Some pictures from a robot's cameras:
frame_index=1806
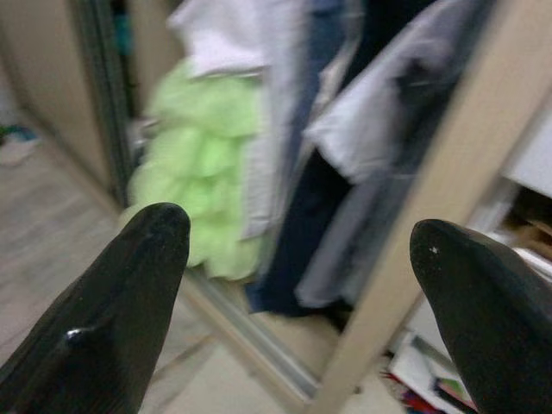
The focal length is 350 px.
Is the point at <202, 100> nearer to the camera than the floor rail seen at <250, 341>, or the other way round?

point at <202, 100>

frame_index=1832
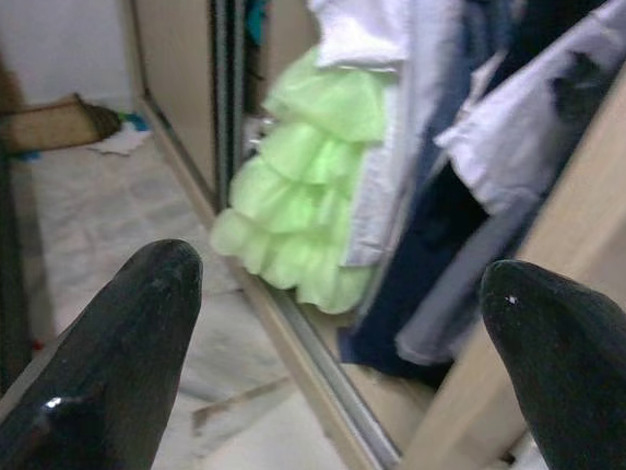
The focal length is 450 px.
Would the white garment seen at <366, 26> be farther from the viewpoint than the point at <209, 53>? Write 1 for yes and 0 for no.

0

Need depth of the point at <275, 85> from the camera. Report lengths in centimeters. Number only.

65.5

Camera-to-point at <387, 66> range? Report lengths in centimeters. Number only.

57.4

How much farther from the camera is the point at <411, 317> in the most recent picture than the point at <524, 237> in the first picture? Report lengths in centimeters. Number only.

13.9

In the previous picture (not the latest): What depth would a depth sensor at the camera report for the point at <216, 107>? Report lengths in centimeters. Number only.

54.6

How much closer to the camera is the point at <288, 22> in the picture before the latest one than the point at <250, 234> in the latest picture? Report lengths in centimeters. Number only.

24.4

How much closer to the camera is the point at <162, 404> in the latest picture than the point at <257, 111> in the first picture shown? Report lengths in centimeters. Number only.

47.1

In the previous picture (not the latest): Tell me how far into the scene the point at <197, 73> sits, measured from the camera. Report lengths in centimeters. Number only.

53.1

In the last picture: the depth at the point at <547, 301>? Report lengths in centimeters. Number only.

7.5

